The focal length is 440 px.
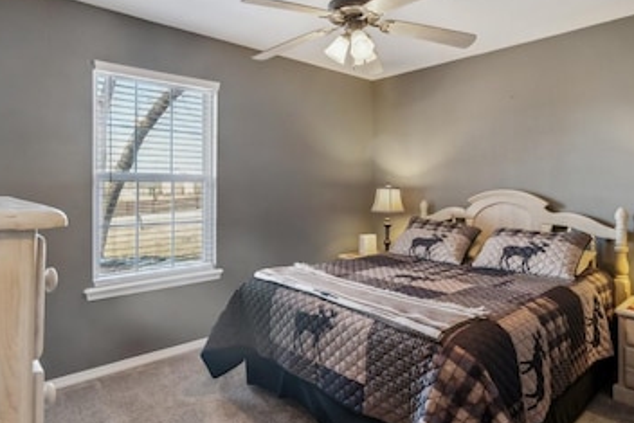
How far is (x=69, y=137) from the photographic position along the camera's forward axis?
9.21ft

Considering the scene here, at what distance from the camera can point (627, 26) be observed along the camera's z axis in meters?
2.86

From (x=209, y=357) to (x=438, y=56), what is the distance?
301 cm

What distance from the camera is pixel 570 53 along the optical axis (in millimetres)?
3142

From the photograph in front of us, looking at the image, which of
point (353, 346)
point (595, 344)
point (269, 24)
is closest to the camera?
point (353, 346)

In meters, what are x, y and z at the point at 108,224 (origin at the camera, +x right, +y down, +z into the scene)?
(-1.44, 0.07, 3.07)

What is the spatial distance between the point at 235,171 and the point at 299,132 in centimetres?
77

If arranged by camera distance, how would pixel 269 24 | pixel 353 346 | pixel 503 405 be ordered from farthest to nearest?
pixel 269 24, pixel 353 346, pixel 503 405

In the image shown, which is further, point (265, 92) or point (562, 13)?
point (265, 92)

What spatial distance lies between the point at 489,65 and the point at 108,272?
3.37 metres

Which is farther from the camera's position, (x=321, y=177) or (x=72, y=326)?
(x=321, y=177)

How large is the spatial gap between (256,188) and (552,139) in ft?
7.82

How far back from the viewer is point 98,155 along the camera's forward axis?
9.65ft

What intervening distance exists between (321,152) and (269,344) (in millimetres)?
2175

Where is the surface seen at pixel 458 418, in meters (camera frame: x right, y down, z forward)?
(0.52, 0.75, 1.65)

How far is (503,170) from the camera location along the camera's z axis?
11.7 ft

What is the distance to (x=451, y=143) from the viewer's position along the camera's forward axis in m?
3.92

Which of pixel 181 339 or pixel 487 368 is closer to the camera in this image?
pixel 487 368

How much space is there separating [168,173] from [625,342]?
3.18 meters

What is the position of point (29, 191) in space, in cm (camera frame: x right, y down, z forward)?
(-173, -13, 269)

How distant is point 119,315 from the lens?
3075 mm

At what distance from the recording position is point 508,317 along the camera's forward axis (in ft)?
6.73

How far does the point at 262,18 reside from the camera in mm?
2978
